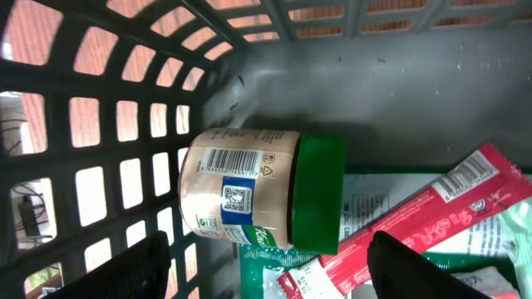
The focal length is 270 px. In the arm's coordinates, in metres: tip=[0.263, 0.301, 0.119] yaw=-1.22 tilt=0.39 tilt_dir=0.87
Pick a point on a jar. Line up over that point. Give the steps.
Jar: at (261, 178)
Where the gripper would land: (279, 213)
Offset right in the picture: about -0.009 m
Offset up in the picture: about 0.016 m
Picture right, in the arm's axes = (cos(yaw), sin(yaw)) = (cos(-1.22), sin(-1.22)) = (0.344, -0.939)
Picture up, in the arm's axes = (-sin(yaw), cos(yaw)) = (0.939, 0.344)
Move = offset right * picture right + offset up * picture up = -0.009 * (0.344, -0.939) + 0.016 * (0.939, 0.344) = (0.012, 0.014) m
Target = tip + move = (0.263, 0.301) + (0.012, 0.014) = (0.275, 0.315) m
Distance to move = sqrt(0.012^2 + 0.014^2) = 0.018 m
Already lined up (within 0.02 m)? 0.018 < 0.02, so yes
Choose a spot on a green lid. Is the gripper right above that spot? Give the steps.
Green lid: at (318, 183)
Where the gripper would land: (279, 213)
Offset right in the picture: about 0.017 m
Offset up in the picture: about 0.015 m
Picture right, in the arm's axes = (cos(yaw), sin(yaw)) = (cos(-1.22), sin(-1.22)) = (0.344, -0.939)
Picture up, in the arm's axes = (-sin(yaw), cos(yaw)) = (0.939, 0.344)
Move = offset right * picture right + offset up * picture up = 0.017 * (0.344, -0.939) + 0.015 * (0.939, 0.344) = (0.020, -0.011) m
Target = tip + move = (0.263, 0.301) + (0.020, -0.011) = (0.283, 0.290) m
Distance to move = sqrt(0.020^2 + (-0.011)^2) = 0.023 m
Lined up (within 0.02 m)? 0.023 >= 0.02, so no
